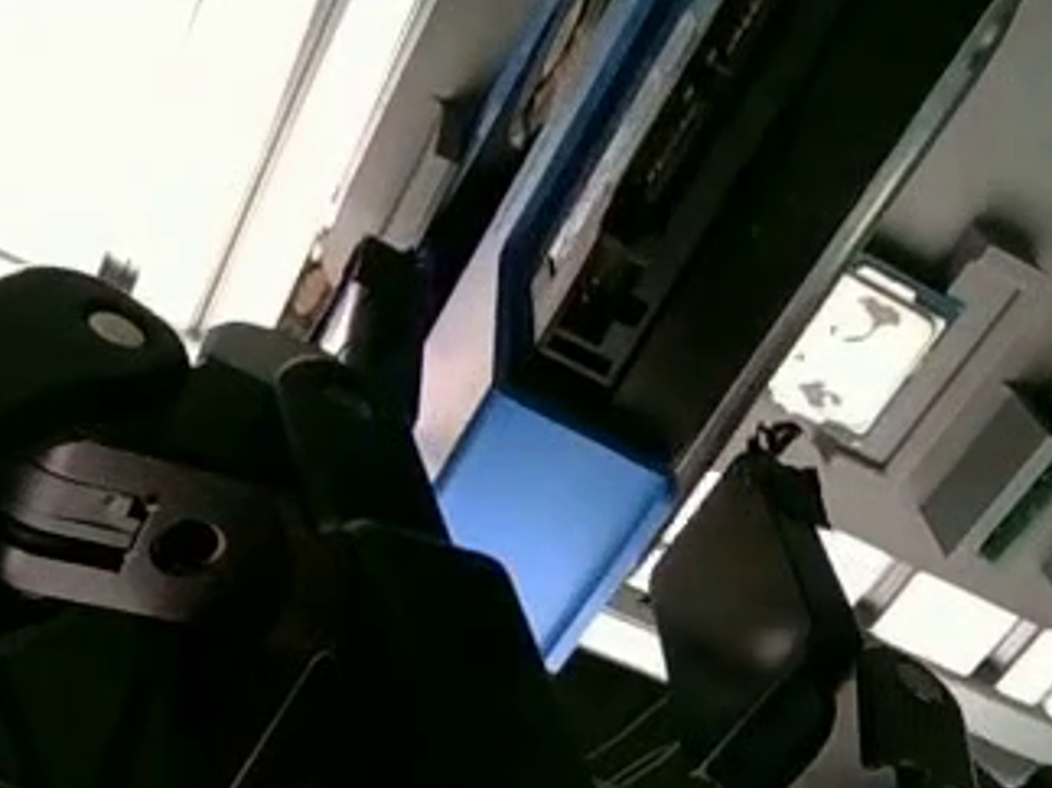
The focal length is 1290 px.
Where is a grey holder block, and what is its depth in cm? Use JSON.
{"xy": [998, 450], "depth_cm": 27.7}
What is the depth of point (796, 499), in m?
0.144
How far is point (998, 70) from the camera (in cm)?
24.9
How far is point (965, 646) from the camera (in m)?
0.329
